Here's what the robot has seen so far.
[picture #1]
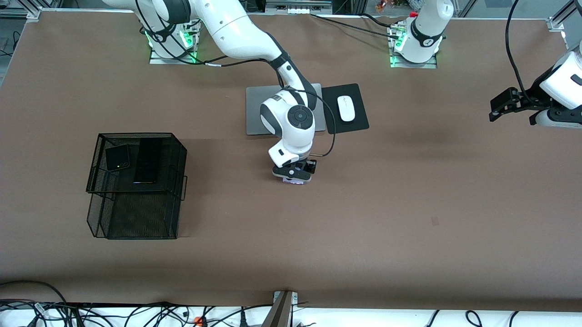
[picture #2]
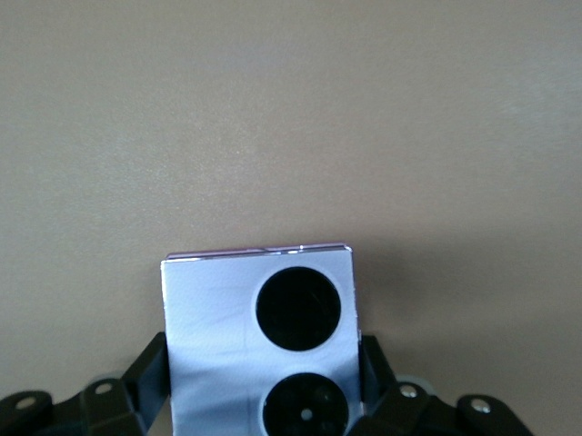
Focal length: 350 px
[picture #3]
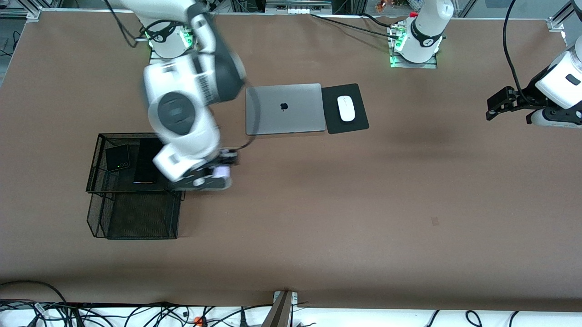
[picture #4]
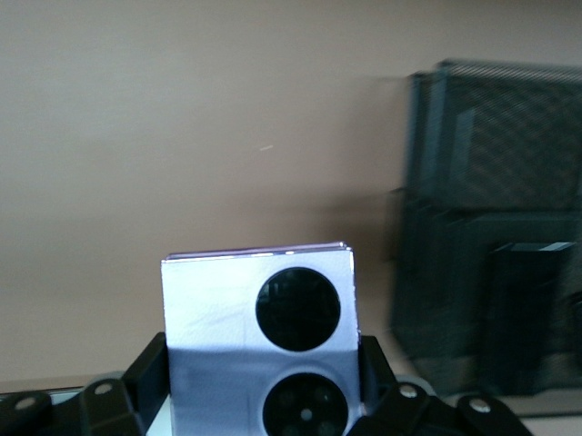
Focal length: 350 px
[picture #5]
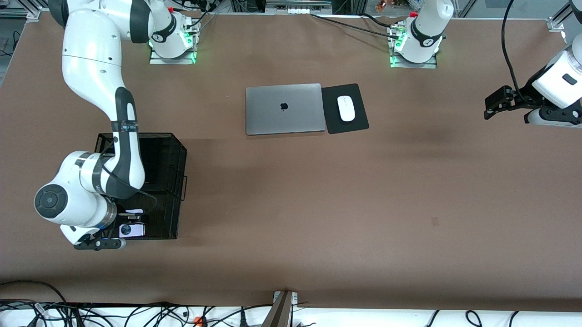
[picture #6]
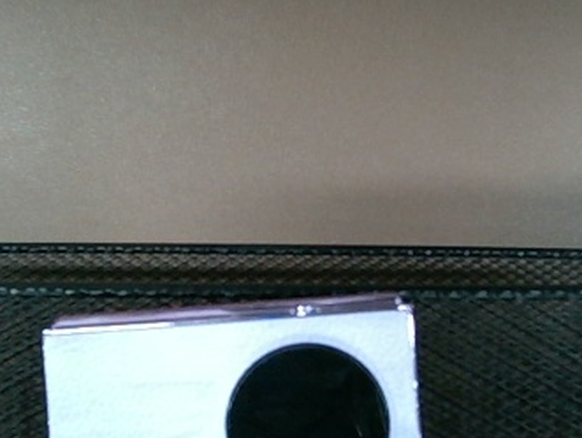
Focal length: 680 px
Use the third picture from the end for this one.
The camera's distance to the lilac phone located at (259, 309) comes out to 136 millimetres.
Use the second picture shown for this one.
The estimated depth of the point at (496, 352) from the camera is 157 millimetres.
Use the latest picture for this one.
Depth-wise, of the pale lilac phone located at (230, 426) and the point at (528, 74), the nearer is the pale lilac phone located at (230, 426).
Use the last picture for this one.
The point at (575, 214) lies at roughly 225 millimetres from the camera.
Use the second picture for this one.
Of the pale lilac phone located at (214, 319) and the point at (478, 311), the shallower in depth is the pale lilac phone located at (214, 319).
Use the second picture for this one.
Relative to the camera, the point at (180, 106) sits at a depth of 156 millimetres.
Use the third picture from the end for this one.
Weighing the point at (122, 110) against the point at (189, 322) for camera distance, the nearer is the point at (189, 322).
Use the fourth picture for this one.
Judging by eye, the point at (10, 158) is 379 millimetres from the camera.
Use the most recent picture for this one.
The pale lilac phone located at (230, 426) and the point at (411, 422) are 37 millimetres apart.
